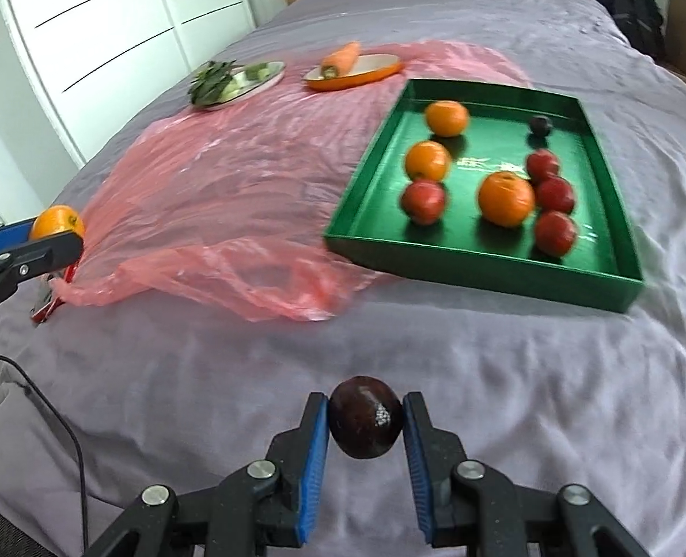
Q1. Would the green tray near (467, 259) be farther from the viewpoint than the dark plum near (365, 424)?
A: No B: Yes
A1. B

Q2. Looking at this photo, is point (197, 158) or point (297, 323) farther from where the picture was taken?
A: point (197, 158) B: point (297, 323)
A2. A

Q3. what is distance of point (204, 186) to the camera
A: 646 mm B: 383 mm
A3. B

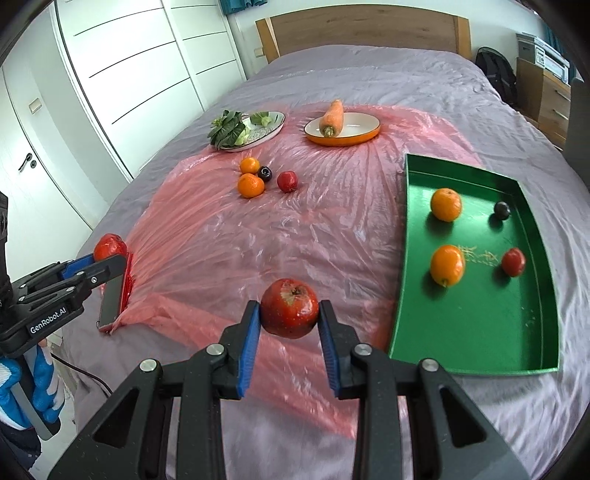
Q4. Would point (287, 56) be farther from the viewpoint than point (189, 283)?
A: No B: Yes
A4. B

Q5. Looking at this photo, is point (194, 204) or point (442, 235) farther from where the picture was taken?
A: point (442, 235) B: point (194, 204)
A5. B

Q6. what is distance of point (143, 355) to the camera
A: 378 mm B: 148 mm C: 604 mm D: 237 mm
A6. D

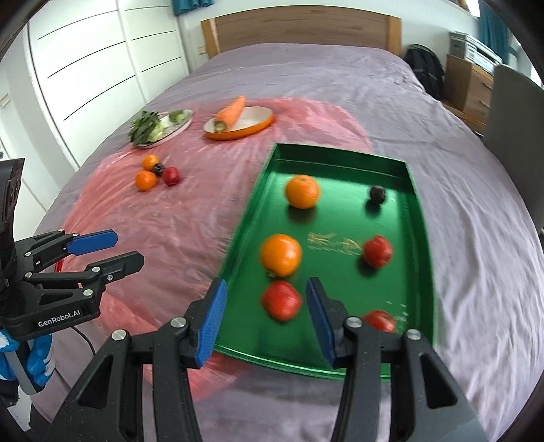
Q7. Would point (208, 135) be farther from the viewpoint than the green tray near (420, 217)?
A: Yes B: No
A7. A

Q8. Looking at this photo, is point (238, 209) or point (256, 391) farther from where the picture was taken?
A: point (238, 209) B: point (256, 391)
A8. A

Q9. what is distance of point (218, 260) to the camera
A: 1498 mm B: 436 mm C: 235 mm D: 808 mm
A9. C

